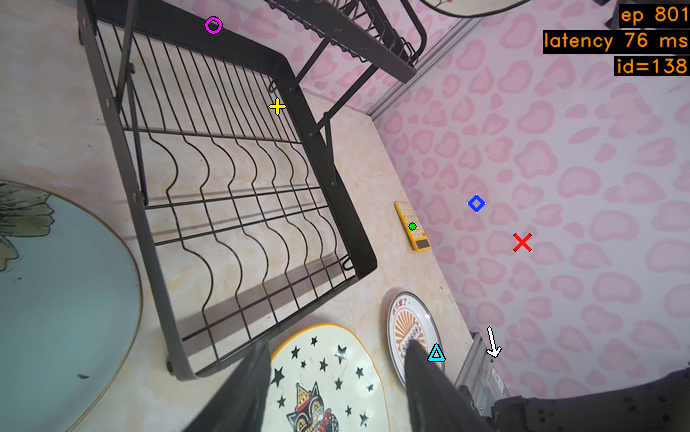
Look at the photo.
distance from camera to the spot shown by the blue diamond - 69.2 centimetres.
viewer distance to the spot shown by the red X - 63.2 centimetres.
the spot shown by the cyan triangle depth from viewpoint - 50.3 centimetres.
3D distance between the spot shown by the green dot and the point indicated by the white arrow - 43.5 centimetres.
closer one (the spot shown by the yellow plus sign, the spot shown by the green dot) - The spot shown by the yellow plus sign.
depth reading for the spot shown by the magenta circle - 35.4 centimetres.
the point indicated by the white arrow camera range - 69.9 centimetres.
